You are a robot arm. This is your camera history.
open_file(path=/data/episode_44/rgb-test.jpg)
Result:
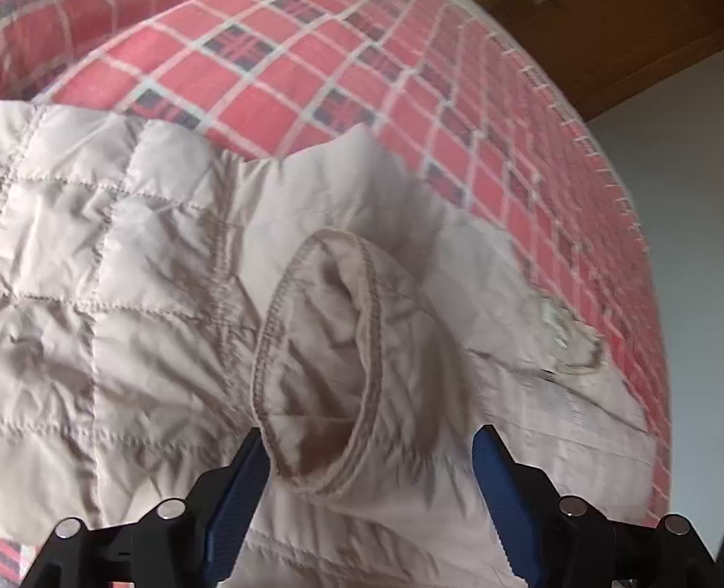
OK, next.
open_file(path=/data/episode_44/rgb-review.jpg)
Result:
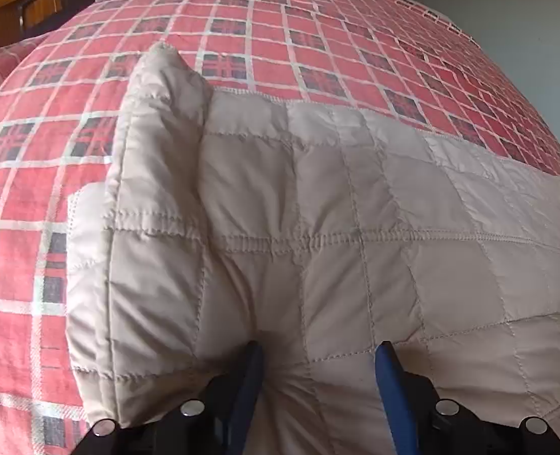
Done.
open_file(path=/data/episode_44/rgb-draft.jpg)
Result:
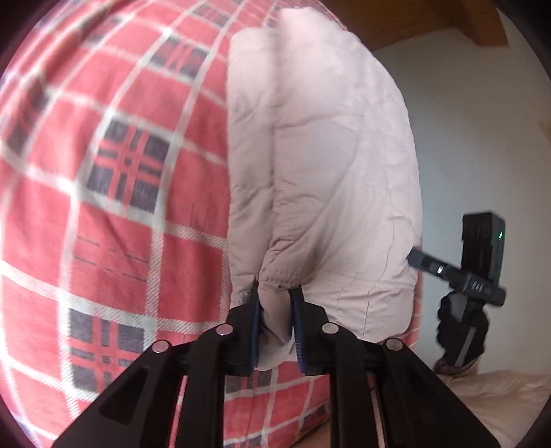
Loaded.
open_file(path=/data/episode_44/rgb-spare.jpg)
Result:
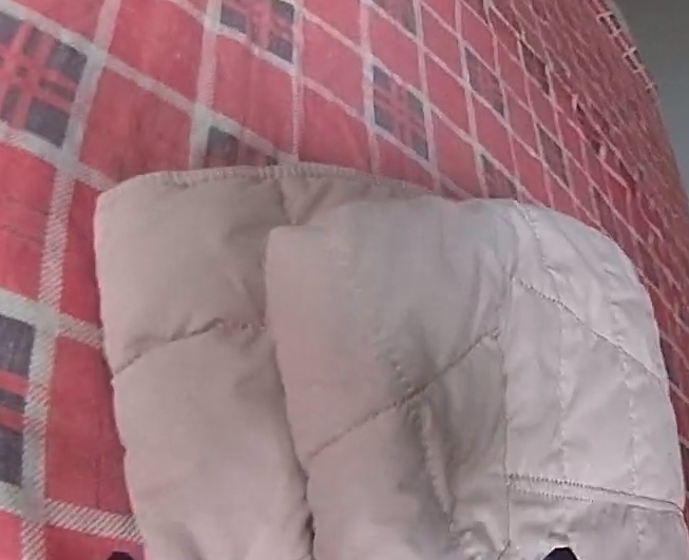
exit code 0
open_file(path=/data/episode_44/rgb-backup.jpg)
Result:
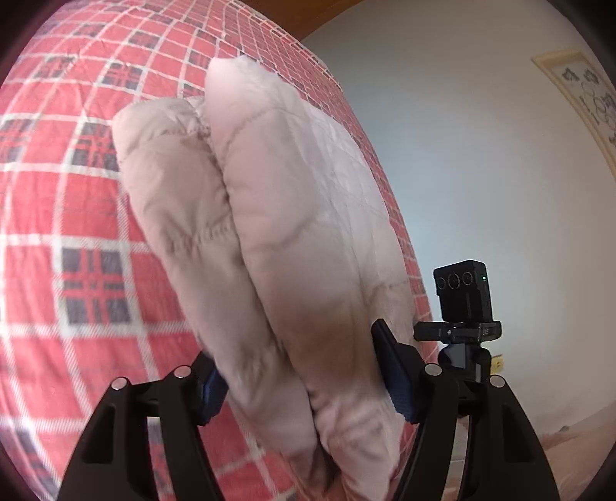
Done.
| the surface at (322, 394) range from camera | 4.0 inches |
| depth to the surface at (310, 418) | 4.0 inches |
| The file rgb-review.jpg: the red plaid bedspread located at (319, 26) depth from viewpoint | 14.0 inches |
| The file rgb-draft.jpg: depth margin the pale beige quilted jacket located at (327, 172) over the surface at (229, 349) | 2.9 inches |
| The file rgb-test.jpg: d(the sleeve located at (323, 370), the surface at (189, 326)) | 2.1 inches |
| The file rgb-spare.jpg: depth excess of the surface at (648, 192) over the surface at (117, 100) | 19.2 inches |
